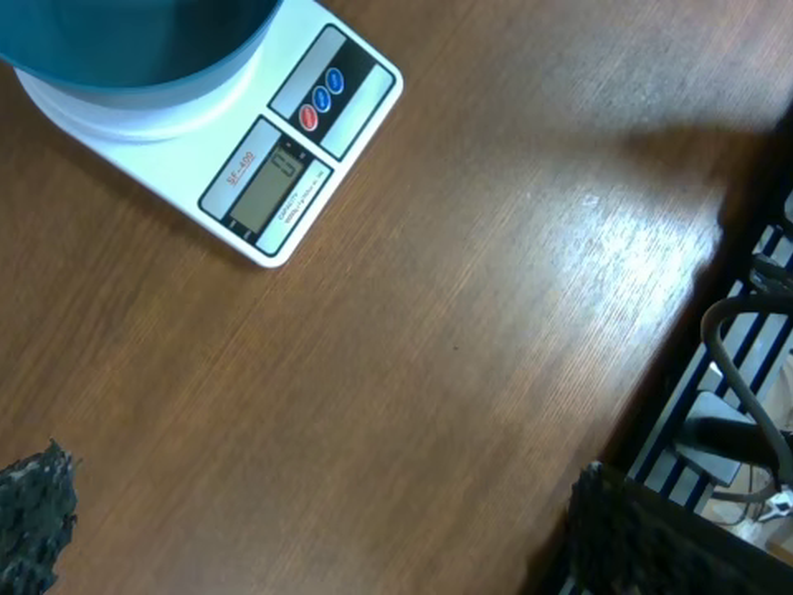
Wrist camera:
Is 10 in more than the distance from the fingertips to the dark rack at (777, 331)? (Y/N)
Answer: N
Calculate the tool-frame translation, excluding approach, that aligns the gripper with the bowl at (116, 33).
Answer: left by 4.7 in and up by 2.9 in
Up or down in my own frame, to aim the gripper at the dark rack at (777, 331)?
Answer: down
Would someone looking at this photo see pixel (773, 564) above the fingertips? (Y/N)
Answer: N
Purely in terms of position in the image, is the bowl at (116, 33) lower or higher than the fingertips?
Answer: higher
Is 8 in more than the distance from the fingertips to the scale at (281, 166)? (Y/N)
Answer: N
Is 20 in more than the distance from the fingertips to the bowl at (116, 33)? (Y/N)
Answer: Y
